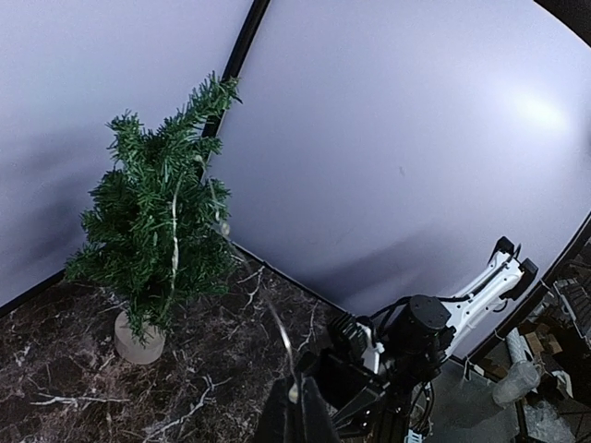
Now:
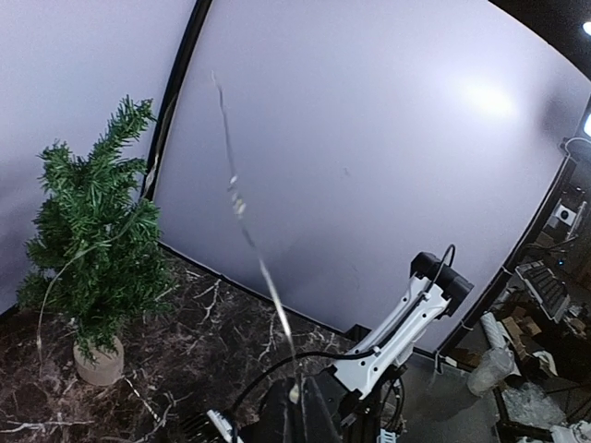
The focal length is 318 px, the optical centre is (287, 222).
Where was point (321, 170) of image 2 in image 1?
[377, 166]
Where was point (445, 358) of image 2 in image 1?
[474, 366]
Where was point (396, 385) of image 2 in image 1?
[427, 387]
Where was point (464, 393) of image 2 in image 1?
[488, 402]
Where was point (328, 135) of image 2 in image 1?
[386, 132]
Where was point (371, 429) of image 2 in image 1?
[400, 429]
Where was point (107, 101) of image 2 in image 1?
[167, 78]
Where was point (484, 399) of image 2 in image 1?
[506, 410]
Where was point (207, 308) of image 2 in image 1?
[250, 294]
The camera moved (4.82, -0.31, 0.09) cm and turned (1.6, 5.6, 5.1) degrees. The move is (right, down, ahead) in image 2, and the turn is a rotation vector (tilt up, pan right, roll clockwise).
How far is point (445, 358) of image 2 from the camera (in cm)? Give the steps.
In image 1: (474, 366)
Lens distortion: too large to triangulate
Estimated depth ≈ 86.6 cm
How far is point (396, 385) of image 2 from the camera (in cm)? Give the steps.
In image 1: (427, 387)
Lens distortion: too large to triangulate
Estimated depth ≈ 68.3 cm
